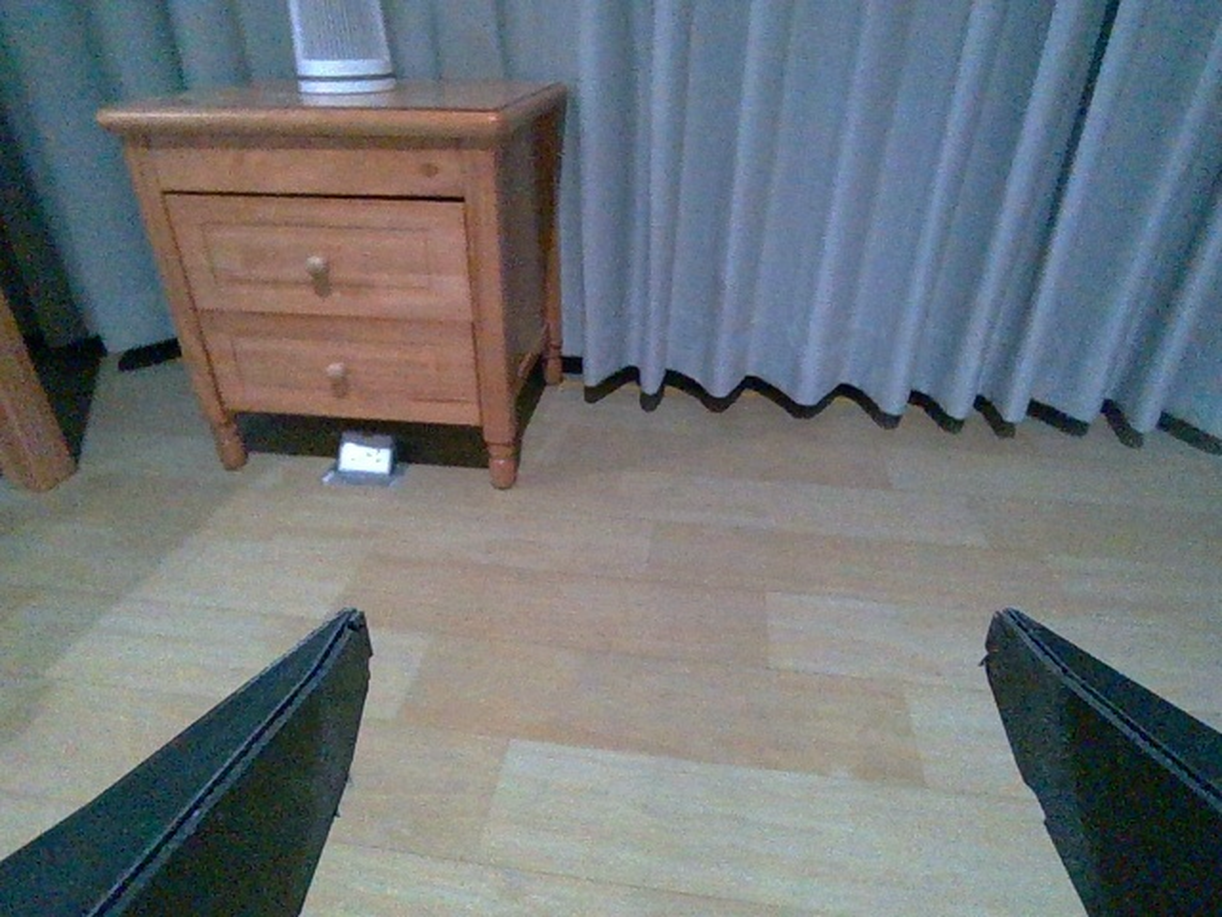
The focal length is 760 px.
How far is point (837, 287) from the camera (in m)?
1.075
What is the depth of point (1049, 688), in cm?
8.7
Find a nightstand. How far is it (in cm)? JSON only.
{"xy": [354, 247], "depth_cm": 88.9}
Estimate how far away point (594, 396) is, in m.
1.341
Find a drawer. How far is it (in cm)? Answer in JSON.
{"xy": [302, 256], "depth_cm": 90.1}
